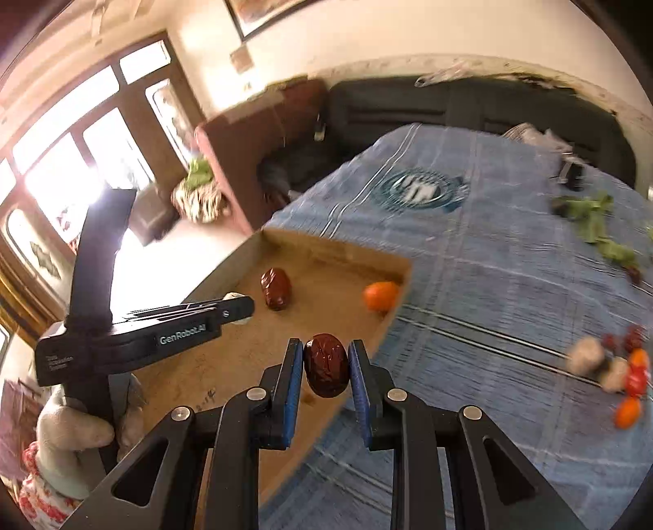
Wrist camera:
[INFO] the cardboard tray at (391, 265) minus the red date at (326, 365) depth: 4.7 inches.
[INFO] the spot at pixel (240, 383) minus the spot at pixel (292, 462) depth: 3.3 inches.
[INFO] the spot at pixel (182, 254) minus the spot at pixel (316, 353) depth: 75.8 inches.
[INFO] the spot at pixel (150, 202) minus the spot at pixel (222, 291) depth: 84.3 inches.
